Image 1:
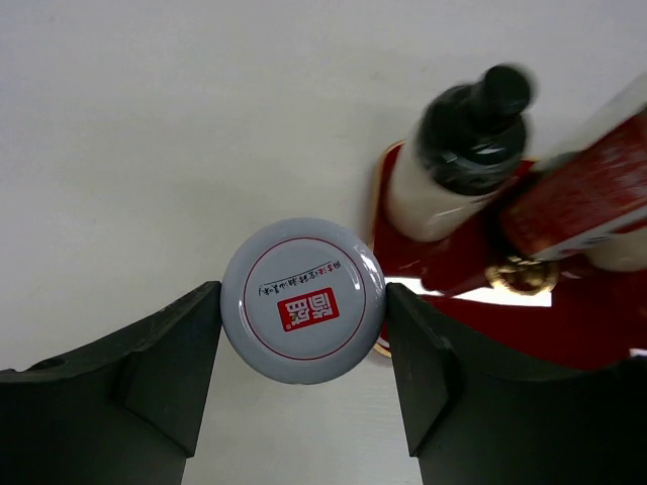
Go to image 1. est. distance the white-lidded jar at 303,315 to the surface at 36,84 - 35cm
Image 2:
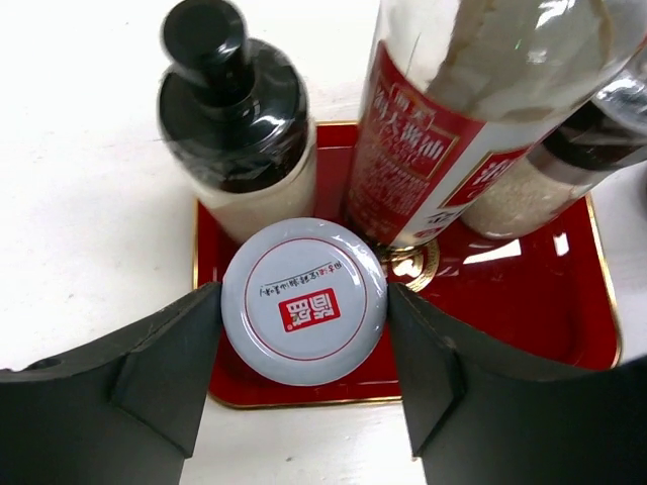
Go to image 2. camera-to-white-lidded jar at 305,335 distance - 14cm
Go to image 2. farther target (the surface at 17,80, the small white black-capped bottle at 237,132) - the surface at 17,80
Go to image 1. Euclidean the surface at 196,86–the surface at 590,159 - 30cm
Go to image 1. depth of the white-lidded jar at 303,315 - 14cm
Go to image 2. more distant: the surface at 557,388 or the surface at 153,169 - the surface at 153,169
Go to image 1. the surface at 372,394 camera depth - 28cm
